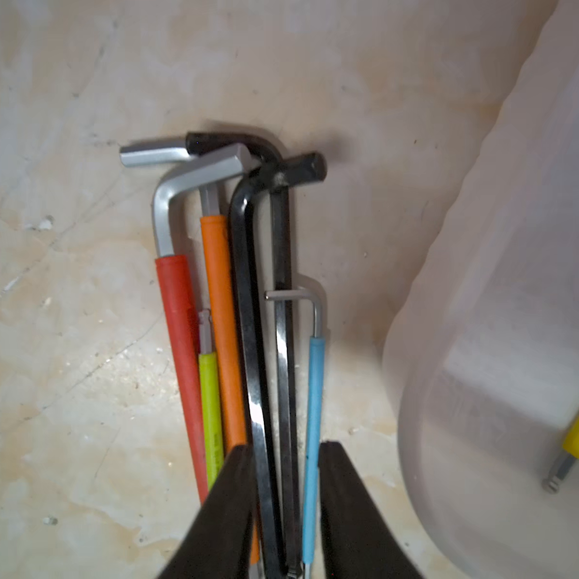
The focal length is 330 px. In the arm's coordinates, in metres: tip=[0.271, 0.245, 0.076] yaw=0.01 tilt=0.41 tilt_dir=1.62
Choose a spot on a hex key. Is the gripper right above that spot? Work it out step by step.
Hex key: at (303, 170)
Going straight down, the gripper lands at: (284, 390)
Error right in the picture ≈ 0.007 m
Error up in the picture ≈ 0.092 m
Picture right, in the arm's axes = (cos(yaw), sin(yaw)) = (cos(0.01), sin(0.01)) = (1.000, 0.010)
Picture up, in the arm's axes = (-sin(yaw), cos(yaw)) = (-0.010, 1.000)
Move = error right · picture right + error up · picture up = 0.007 · (1.000, 0.010) + 0.092 · (-0.010, 1.000) = (0.006, 0.092) m
Target = tip + move = (0.271, 0.245) + (0.006, 0.092) = (0.277, 0.337) m
Distance to move = √(0.006² + 0.092²) = 0.092 m
Lined up (within 0.02 m)? 0.092 ≥ 0.02, so no
